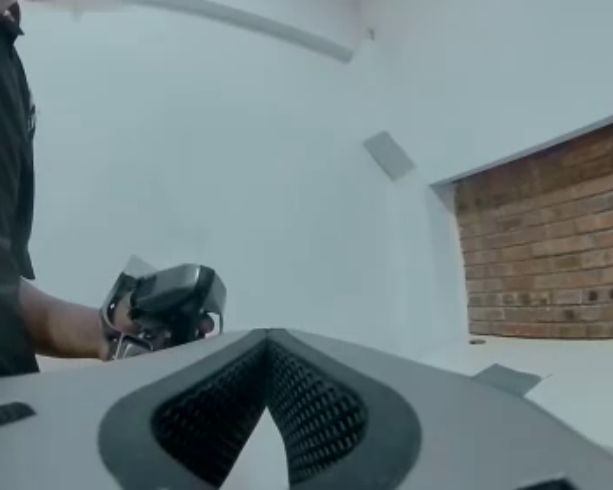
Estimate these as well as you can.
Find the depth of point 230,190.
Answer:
79.5cm
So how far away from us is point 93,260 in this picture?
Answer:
57.5cm
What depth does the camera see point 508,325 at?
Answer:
92.9cm
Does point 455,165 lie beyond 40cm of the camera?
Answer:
yes
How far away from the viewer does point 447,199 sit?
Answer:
112.2cm
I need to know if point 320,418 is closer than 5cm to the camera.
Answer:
no
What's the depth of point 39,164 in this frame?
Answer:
49.8cm
